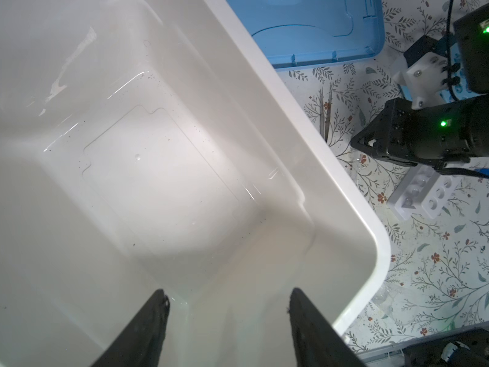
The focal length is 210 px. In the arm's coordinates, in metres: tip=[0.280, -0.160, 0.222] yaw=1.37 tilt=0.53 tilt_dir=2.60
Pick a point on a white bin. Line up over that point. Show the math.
White bin: pixel (298, 165)
Going straight down, the gripper lands at: (197, 225)
Error right in the picture ≈ 0.075 m
Error up in the picture ≈ 0.067 m
Picture right, in the arm's axes = (cos(yaw), sin(yaw)) = (cos(1.37), sin(1.37)) = (0.199, 0.980)
Picture up, in the arm's axes = (-sin(yaw), cos(yaw)) = (-0.980, 0.199)
Move = error right × picture right + error up × picture up = 0.075 × (0.199, 0.980) + 0.067 × (-0.980, 0.199) = (-0.051, 0.087) m
Goal = tip + move = (0.280, -0.160) + (-0.051, 0.087) = (0.229, -0.073) m
Length of the move = √((-0.051)² + 0.087²) = 0.101 m
Lined up before the move (within 0.02 m)? 0.101 ≥ 0.02, so no
